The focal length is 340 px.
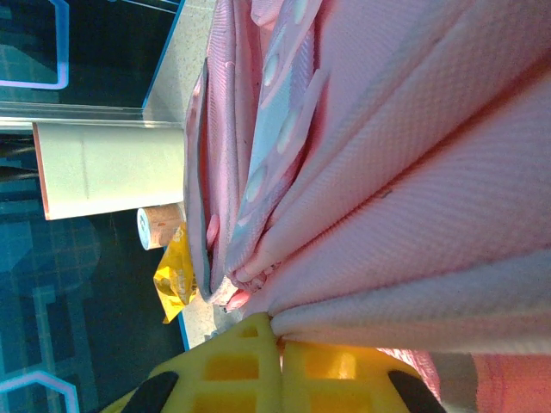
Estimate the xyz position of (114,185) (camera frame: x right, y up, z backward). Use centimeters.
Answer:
(-23.3, 3.5, -48.1)

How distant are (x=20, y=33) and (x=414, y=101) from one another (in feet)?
2.21

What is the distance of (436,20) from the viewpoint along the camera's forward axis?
0.06 metres

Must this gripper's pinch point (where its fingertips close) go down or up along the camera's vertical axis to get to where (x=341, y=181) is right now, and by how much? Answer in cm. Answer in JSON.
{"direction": "up", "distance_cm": 4.1}

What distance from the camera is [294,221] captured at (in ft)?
0.31

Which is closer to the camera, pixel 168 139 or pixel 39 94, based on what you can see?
pixel 168 139

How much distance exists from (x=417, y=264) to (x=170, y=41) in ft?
1.97

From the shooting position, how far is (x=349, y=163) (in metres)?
0.07

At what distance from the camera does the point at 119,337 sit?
2.195 feet

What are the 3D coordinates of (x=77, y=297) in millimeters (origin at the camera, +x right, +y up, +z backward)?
(-390, -170, -651)

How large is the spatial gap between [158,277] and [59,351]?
260mm

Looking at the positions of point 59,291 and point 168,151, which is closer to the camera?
point 168,151

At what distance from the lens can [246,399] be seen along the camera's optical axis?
58 mm

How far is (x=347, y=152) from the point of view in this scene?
0.246 feet

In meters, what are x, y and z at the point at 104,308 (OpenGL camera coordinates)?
(-0.345, -0.197, -0.670)

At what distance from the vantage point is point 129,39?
58.0 centimetres

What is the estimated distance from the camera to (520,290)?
49 millimetres

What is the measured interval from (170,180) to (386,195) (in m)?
0.50

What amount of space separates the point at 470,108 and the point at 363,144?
0.02 meters

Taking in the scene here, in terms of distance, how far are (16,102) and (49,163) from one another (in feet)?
1.17

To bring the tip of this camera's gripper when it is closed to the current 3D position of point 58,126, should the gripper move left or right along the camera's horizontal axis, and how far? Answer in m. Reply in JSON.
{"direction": "left", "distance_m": 0.292}

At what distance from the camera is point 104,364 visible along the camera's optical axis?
64.5cm

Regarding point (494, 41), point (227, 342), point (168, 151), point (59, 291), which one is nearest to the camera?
point (494, 41)

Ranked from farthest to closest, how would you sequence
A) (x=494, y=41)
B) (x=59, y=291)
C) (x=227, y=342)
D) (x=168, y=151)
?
(x=59, y=291) > (x=168, y=151) > (x=227, y=342) > (x=494, y=41)

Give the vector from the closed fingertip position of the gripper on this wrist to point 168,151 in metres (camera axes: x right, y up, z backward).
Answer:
(-0.170, 0.125, -0.430)

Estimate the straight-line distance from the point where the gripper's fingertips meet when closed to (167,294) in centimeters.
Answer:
50.7
